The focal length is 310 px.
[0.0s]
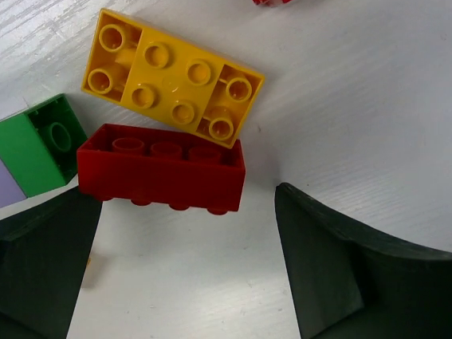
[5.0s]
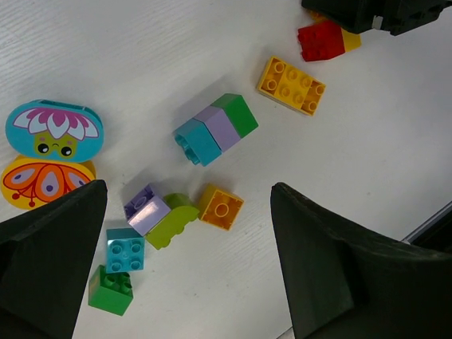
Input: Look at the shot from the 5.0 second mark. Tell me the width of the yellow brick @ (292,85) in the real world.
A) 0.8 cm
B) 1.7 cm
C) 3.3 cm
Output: C
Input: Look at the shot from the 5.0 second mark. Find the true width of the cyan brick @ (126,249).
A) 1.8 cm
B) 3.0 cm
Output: B
